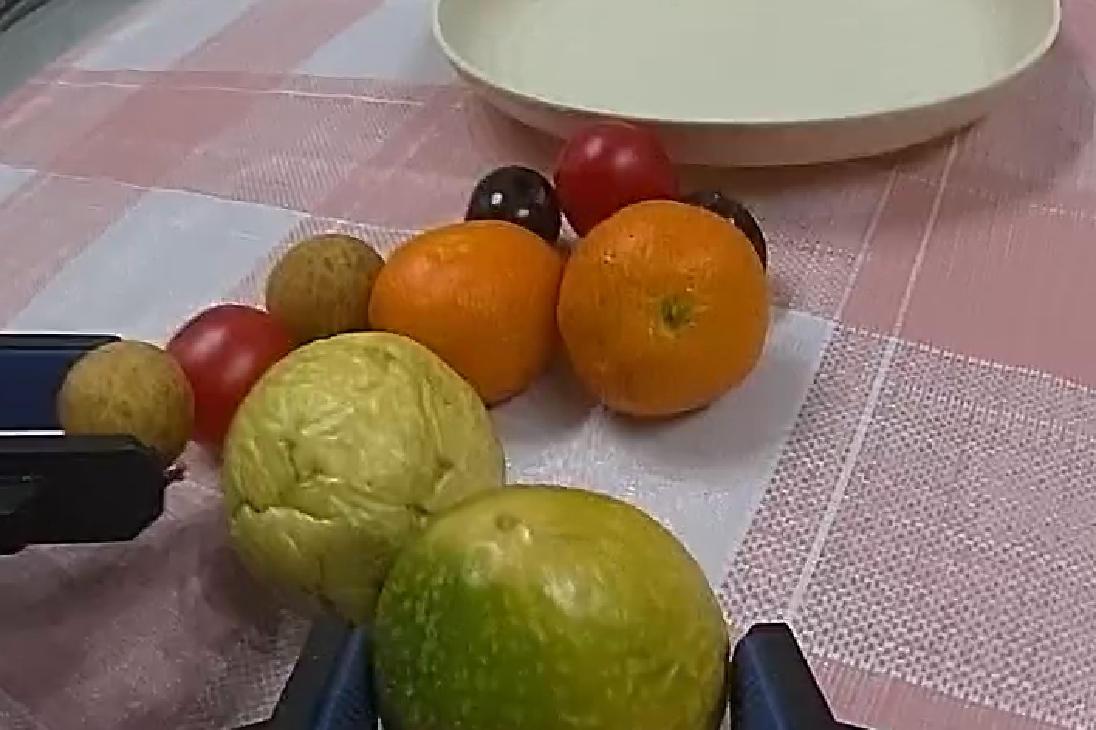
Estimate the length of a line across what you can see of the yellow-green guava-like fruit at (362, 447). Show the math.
Real span ≈ 4.4 cm
Edge pixels: (247, 566), (445, 364)
Span in pixels = √((445 − 247)² + (566 − 364)²) = 283 px
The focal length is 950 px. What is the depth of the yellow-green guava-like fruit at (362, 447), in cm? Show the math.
Depth = focal length × real span / span in pixels = 950 × 4.4 / 283 = 14.8 cm
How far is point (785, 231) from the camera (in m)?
0.195
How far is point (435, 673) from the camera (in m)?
0.101
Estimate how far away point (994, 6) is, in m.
0.245
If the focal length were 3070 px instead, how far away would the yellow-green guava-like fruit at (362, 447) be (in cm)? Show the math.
Depth = focal length × real span / span in pixels = 3070 × 4.4 / 283 = 47.7 cm
